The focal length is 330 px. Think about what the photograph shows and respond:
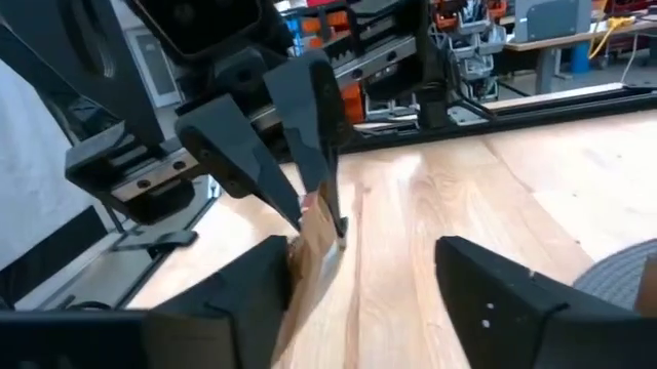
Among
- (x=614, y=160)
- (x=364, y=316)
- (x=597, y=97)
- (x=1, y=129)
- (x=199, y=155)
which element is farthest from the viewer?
(x=1, y=129)

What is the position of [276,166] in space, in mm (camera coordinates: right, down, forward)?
(-22, -8, 137)

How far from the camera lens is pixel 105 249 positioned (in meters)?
2.194

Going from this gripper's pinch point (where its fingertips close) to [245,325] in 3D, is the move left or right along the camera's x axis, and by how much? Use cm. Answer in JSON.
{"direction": "left", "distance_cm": 2.7}

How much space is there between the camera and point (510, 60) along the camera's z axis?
1939mm

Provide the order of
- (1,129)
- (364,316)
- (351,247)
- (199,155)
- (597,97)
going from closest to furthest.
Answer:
(199,155), (364,316), (351,247), (597,97), (1,129)

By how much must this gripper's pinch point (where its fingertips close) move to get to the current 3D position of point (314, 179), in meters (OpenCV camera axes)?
(-0.016, -0.021, 0.021)

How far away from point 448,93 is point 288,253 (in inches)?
20.69

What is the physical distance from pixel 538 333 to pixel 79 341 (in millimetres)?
71

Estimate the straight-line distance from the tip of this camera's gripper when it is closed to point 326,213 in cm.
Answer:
1.6

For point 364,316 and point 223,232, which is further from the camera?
point 223,232

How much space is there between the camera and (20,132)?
5.921 ft

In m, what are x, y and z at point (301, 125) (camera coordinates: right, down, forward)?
(-0.012, -0.026, 0.140)

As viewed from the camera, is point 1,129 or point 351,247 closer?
point 351,247

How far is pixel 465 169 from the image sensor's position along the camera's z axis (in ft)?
1.470

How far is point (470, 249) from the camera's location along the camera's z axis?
0.090 m

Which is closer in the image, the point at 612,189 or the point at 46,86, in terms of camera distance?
the point at 612,189

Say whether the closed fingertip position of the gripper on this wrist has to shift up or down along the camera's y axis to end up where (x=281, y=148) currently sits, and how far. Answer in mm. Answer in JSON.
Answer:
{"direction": "up", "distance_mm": 38}

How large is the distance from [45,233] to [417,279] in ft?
7.616

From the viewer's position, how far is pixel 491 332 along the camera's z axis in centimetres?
7.5

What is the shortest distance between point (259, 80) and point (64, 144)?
248.0 centimetres

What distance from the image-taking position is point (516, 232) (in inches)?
12.24

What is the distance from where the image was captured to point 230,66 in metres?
0.155

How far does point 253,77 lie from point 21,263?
7.516 ft

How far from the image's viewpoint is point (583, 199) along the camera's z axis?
334mm

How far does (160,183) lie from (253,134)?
0.239 ft

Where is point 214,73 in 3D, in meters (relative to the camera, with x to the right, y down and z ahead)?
(-0.054, -0.053, 0.156)
